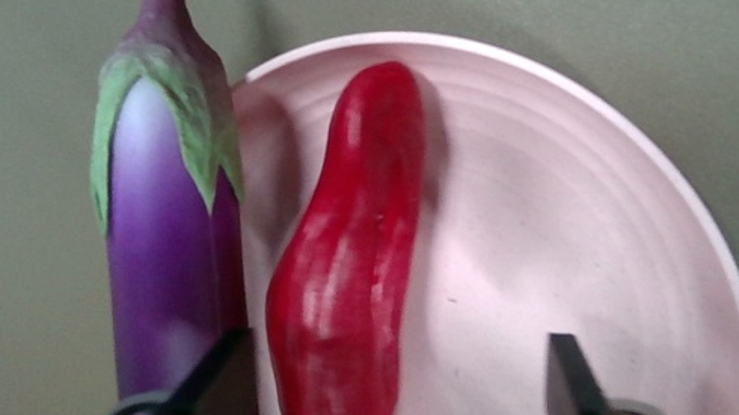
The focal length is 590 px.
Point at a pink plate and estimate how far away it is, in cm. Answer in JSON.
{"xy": [561, 228], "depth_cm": 17.7}
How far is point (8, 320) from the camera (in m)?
0.259
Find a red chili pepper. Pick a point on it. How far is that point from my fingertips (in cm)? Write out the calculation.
Where the fingertips would meet: pixel (401, 374), depth ~ 16.4 cm
Red chili pepper: pixel (337, 288), depth ~ 15.5 cm
Forward = object depth - fingertip depth = 15.5 - 16.4 = -0.9 cm
Right of the fingertips ~ -1.6 cm
Down from the fingertips ~ -2.6 cm
Total distance = sqrt(forward**2 + right**2 + down**2) = sqrt((-0.9)**2 + (-1.6)**2 + (-2.6)**2) = 3.2 cm
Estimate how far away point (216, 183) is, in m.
0.158
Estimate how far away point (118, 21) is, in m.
0.219
